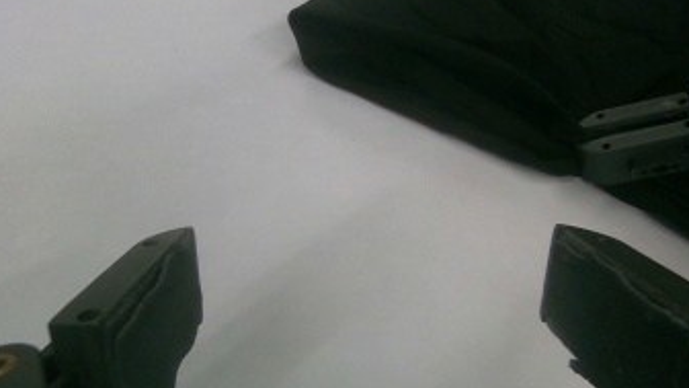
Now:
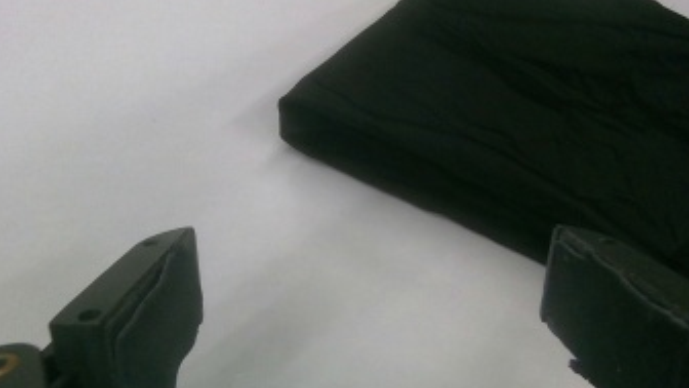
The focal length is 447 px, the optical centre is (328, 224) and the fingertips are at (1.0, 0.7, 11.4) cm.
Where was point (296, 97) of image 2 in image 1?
[309, 10]
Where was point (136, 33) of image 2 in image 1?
out of view
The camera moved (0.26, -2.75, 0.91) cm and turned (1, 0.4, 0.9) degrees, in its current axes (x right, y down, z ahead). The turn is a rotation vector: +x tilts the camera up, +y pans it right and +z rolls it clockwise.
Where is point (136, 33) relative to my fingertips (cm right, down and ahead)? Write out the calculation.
Same point in image 1: out of view, so can't triangulate
Depth ≈ 19.4 cm
Right of the camera = (x − centre x) × depth / focal length = (136 − 328) × 19.4 / 447 = -8.3 cm
Down from the camera = (y − centre y) × depth / focal length = (33 − 224) × 19.4 / 447 = -8.3 cm
Offset = (right, down, depth) − fingertips = (-8.3, -8.3, 19.4) − (1.0, 0.7, 11.4) = (-9.3, -9.0, 8.0) cm
Between the fingers? no
